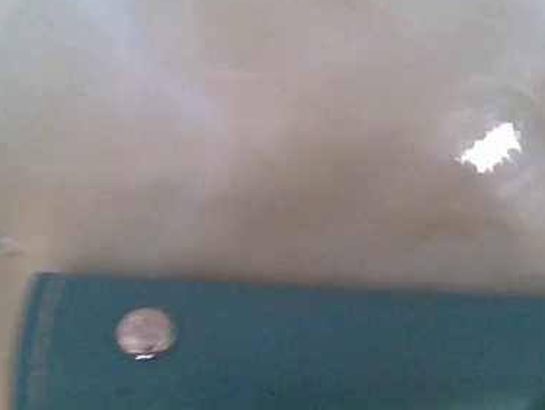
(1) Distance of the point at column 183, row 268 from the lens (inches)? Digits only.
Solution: 3.3
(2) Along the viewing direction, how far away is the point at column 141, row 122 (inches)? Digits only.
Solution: 3.0
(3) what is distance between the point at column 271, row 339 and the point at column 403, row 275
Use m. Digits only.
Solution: 0.023
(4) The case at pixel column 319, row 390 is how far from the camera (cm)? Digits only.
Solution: 7.6
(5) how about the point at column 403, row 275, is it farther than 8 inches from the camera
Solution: No.
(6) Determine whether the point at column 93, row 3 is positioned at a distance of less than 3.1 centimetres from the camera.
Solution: No.
